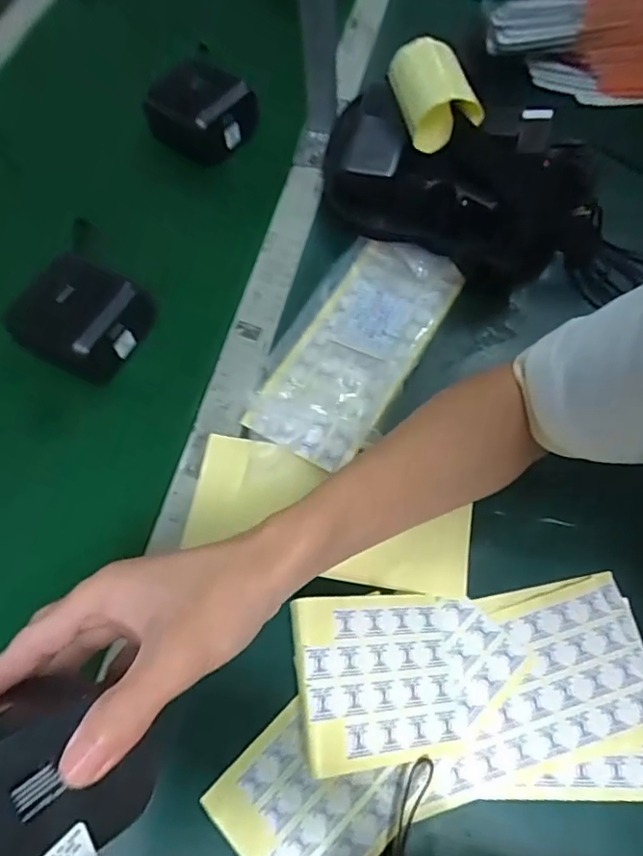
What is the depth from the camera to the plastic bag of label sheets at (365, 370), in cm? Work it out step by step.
Edges: (417, 247), (286, 448)
Real size parallel to the image plane ≈ 20.4 cm
Size in pixels = sqrt((417 - 286)^2 + (448 - 247)^2) = 240 px
Focal length ≈ 550 px
Distance = focal length * real size / size in pixels = 550 * 20.4 / 240 = 46.8 cm
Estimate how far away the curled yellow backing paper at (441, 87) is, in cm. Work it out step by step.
Edges: (402, 45), (450, 139)
Real size parallel to the image plane ≈ 9.7 cm
Size in pixels = sqrt((450 - 402)^2 + (139 - 45)^2) = 106 px
Distance = focal length * real size / size in pixels = 550 * 9.7 / 106 = 50.3 cm
